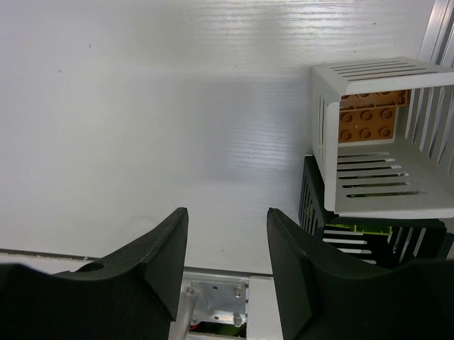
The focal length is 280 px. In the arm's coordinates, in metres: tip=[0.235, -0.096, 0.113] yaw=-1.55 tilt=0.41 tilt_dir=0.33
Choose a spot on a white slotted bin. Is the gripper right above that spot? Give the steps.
White slotted bin: at (398, 177)
Spot straight below the gripper: (246, 133)
Offset right in the picture ≈ 0.117 m
Offset up in the picture ≈ -0.009 m
Picture right, in the arm's axes = (cos(yaw), sin(yaw)) = (cos(-1.55), sin(-1.55)) = (0.021, -1.000)
Picture up, in the arm's axes = (-sin(yaw), cos(yaw)) = (1.000, 0.021)
Move = offset right × picture right + offset up × picture up = 0.117 × (0.021, -1.000) + (-0.009) × (1.000, 0.021) = (-0.007, -0.117) m
Goal = tip + move = (0.235, -0.096) + (-0.007, -0.117) = (0.228, -0.213) m
Distance to move = √((-0.007)² + (-0.117)²) = 0.117 m
Lined up (within 0.02 m)? 0.117 ≥ 0.02, so no
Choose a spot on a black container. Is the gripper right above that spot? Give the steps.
Black container: at (413, 239)
Spot straight below the gripper: (246, 133)
Offset right in the picture ≈ 0.133 m
Offset up in the picture ≈ -0.053 m
Picture right, in the arm's axes = (cos(yaw), sin(yaw)) = (cos(-1.55), sin(-1.55)) = (0.021, -1.000)
Picture up, in the arm's axes = (-sin(yaw), cos(yaw)) = (1.000, 0.021)
Move = offset right × picture right + offset up × picture up = 0.133 × (0.021, -1.000) + (-0.053) × (1.000, 0.021) = (-0.050, -0.134) m
Goal = tip + move = (0.235, -0.096) + (-0.050, -0.134) = (0.185, -0.230) m
Distance to move = √((-0.050)² + (-0.134)²) = 0.143 m
Lined up (within 0.02 m)? 0.143 ≥ 0.02, so no
